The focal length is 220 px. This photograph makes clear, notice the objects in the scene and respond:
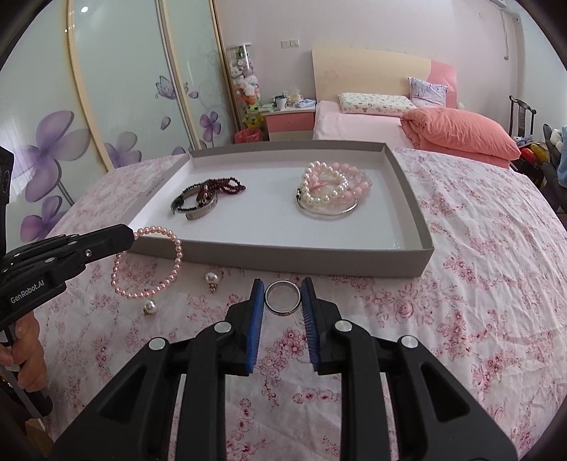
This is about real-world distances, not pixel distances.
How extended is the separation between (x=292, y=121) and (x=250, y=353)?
1975 millimetres

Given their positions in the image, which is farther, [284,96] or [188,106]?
[284,96]

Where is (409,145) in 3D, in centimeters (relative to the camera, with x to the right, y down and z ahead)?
(71.0, -47.3, 101.3)

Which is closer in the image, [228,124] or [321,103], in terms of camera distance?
[321,103]

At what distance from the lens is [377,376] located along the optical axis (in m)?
0.048

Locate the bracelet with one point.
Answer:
[147, 264]

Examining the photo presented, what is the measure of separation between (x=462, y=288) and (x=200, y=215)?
0.284 m

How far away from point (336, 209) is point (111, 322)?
0.864 ft

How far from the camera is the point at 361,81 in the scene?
1.596m

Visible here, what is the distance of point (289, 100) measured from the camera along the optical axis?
5.919ft

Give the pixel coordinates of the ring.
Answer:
[282,297]

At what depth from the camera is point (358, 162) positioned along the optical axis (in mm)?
293

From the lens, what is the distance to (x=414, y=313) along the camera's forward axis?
0.133 metres

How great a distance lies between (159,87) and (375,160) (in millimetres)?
1467

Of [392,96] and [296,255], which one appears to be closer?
[296,255]

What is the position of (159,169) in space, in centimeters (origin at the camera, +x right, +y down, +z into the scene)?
(-26.9, -13.2, 40.8)

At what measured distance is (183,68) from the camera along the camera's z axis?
1174mm

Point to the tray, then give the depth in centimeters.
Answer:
(283,253), 15.7 centimeters

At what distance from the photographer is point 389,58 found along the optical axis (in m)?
1.368

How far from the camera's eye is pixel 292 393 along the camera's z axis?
0.355 feet
